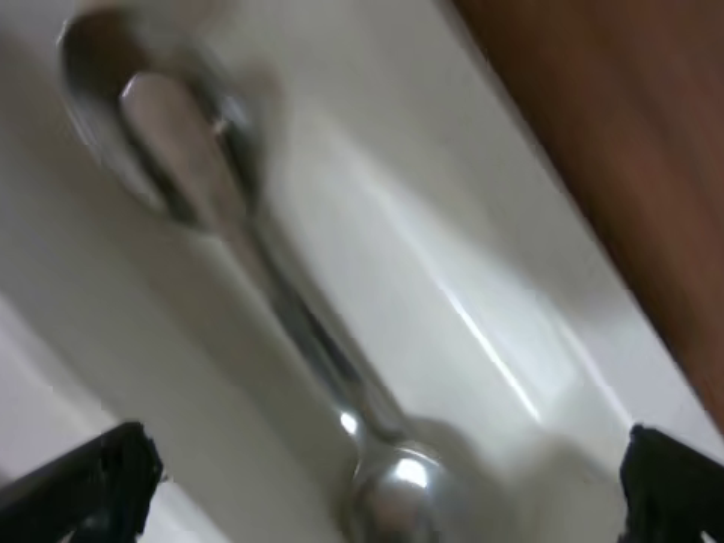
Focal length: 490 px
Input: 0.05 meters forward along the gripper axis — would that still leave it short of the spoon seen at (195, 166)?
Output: Yes
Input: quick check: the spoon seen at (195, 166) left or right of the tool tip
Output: Left
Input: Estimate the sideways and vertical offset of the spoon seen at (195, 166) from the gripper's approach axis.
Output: 0.059 meters to the left, then 0.038 meters up
